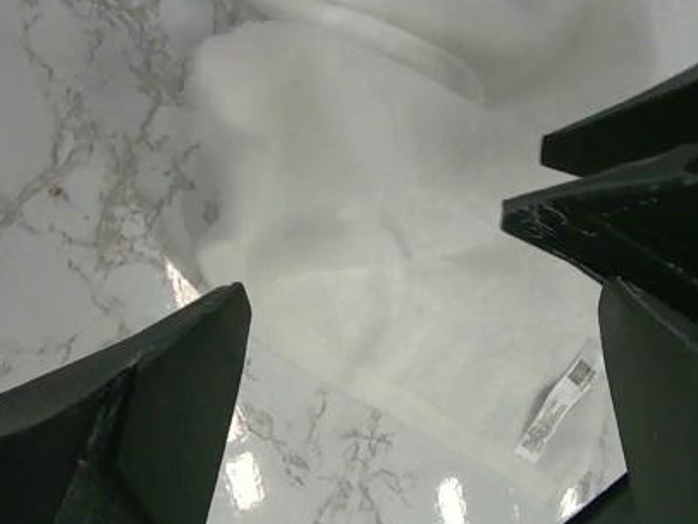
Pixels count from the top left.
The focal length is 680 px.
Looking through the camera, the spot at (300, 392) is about 34.4 centimeters away.
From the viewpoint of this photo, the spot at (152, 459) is 10.4 centimeters away.
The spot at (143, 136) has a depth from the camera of 29.2 centimeters.
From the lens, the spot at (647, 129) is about 23.8 centimeters away.
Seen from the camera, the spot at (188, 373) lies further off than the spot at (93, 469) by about 3.0 centimeters.
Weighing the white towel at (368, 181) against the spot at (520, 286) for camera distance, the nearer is the white towel at (368, 181).
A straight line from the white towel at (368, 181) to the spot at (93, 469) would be 27.6 centimeters long.
